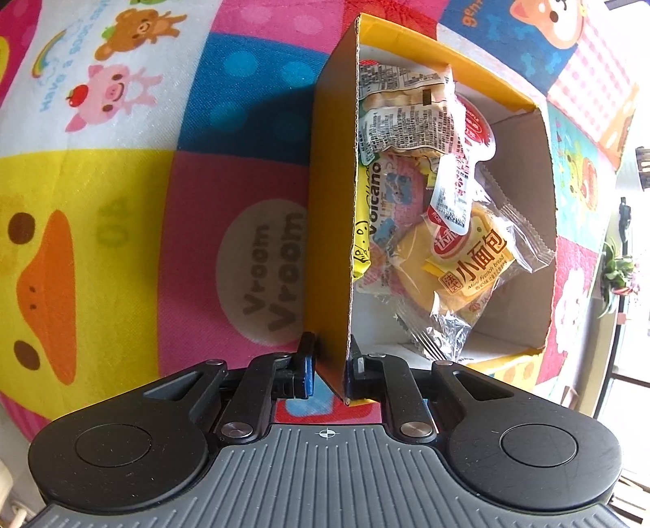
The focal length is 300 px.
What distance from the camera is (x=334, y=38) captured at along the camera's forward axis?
0.181 m

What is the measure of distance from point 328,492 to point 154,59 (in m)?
0.231

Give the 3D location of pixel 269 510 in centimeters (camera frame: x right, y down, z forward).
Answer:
(-0.9, 4.1, 3.9)

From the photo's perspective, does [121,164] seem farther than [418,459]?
Yes

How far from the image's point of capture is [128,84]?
0.137 metres

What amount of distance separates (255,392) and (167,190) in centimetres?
13.6

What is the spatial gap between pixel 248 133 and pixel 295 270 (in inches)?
3.59

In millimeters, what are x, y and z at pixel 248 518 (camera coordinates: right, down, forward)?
(-13, 41, 37)

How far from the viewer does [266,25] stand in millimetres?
163

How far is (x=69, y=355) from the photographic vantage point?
5.45 inches

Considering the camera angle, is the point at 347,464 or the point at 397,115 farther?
the point at 397,115

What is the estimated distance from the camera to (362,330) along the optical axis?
17.6 centimetres

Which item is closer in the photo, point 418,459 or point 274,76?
point 418,459

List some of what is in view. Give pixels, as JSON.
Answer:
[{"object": "box", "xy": [331, 227]}]

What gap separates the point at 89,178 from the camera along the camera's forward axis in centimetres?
13.7

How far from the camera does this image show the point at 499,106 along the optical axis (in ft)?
0.554

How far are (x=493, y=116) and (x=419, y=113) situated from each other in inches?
3.41

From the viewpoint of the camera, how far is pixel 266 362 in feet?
0.293
